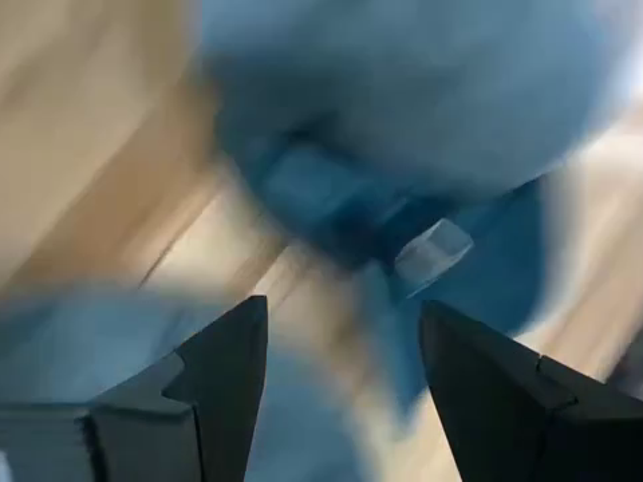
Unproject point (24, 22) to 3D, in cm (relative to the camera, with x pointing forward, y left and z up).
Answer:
(15.8, 11.1, 8.2)

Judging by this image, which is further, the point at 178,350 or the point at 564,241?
the point at 564,241

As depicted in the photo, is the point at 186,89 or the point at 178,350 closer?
the point at 178,350

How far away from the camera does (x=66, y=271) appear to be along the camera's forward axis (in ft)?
0.591

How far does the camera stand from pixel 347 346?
0.258 metres

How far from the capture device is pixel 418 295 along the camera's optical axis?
25.6cm

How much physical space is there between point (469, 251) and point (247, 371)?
206mm

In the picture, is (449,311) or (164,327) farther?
(164,327)

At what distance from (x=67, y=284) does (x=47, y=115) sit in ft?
0.227

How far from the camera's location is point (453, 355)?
0.087 meters

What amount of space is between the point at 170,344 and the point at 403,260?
13.0cm

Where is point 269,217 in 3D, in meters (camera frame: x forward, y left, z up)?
(0.219, 0.026, 0.012)

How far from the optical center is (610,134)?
339 millimetres

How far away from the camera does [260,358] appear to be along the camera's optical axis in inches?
3.58

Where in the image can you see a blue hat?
(417, 107)

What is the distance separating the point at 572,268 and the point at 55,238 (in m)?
0.357

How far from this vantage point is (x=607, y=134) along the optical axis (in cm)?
33.7

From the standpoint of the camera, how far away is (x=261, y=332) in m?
0.091
